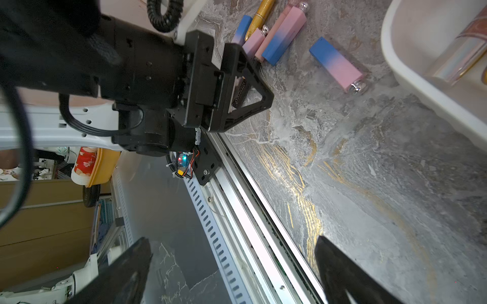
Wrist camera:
The planar move that aligns the end effector with the white rounded plastic storage box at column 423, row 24 is 18 cm to the right and 12 cm up.
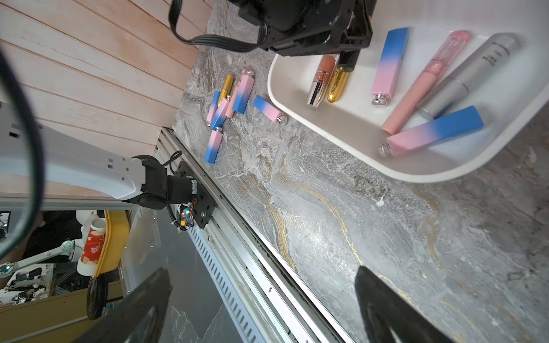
The planar move that aligns the end effector with the lipstick at column 452, row 47 is 18 cm to the right and 10 cm up.
